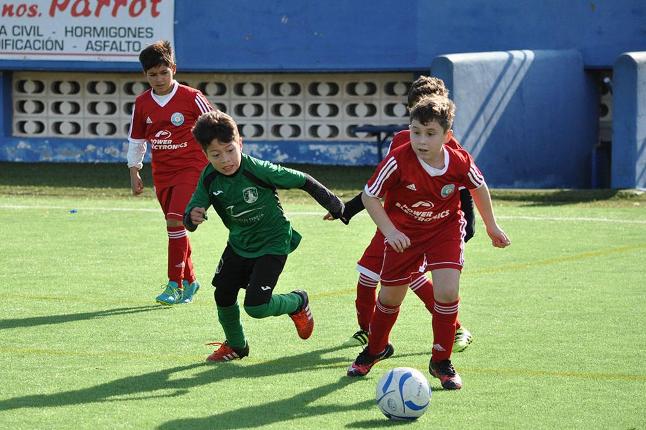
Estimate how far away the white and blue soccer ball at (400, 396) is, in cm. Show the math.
Opposite edges: (375, 393), (431, 393)
Actual span ≈ 25.1 cm
Apparent span = 431 - 375 = 56 px
Focal length ≈ 2080 px
Distance from the camera = focal length · actual span / apparent span = 2080 · 25.1 / 56 = 932.3 cm
